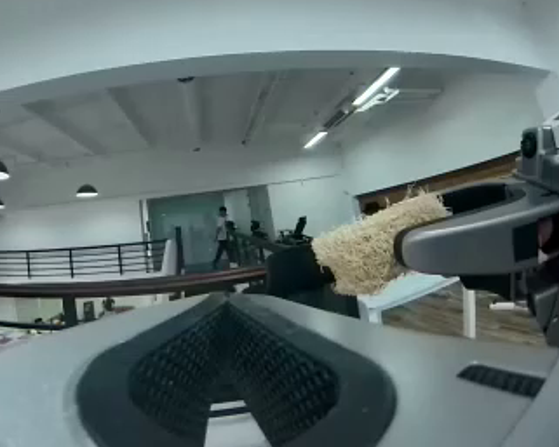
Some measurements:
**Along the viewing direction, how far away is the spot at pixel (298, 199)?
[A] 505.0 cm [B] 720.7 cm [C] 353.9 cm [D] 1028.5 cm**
B

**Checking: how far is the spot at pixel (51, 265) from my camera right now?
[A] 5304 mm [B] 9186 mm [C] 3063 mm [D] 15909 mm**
A

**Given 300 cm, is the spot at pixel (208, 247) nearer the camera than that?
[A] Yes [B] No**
B

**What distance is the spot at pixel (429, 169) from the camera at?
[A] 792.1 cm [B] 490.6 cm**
B

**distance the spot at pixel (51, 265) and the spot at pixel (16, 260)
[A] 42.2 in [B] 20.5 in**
A

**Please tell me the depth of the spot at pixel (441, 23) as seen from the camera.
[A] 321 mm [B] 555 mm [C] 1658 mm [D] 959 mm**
C

